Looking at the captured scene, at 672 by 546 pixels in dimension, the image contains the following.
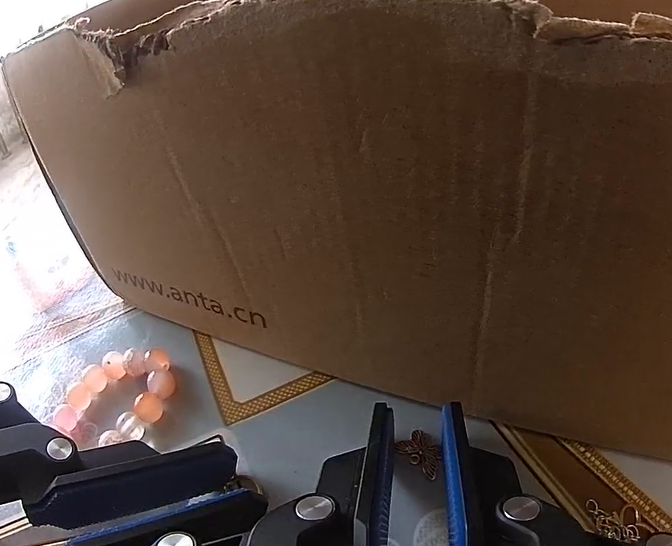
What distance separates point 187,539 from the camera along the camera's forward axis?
6.7cm

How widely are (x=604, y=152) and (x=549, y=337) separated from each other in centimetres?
4.5

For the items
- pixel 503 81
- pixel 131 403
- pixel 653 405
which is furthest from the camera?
pixel 131 403

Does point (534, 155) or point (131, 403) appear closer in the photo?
point (534, 155)

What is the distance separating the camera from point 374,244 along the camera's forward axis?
93mm

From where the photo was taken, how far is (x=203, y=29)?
0.237ft

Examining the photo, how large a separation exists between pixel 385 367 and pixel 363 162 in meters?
0.06

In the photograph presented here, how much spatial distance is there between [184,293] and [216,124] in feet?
0.23

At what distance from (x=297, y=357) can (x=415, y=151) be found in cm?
8.6

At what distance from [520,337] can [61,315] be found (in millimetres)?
194

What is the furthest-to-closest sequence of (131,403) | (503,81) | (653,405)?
(131,403) → (653,405) → (503,81)

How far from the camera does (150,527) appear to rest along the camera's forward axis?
0.08 meters

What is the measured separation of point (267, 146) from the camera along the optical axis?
87 millimetres

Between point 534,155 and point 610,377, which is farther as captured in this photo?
point 610,377

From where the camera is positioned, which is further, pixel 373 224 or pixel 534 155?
pixel 373 224

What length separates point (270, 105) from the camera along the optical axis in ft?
0.26

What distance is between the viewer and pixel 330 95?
2.90 inches

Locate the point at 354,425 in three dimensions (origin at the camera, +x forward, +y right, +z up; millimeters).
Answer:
(130, 5, -44)

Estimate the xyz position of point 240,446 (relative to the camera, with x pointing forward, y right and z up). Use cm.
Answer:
(13.1, -3.1, -5.1)

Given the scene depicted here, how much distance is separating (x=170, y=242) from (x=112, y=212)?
0.077ft

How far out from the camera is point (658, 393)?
0.09 m

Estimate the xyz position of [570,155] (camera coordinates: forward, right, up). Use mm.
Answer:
(63, 35, 19)

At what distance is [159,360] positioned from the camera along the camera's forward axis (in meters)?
0.15
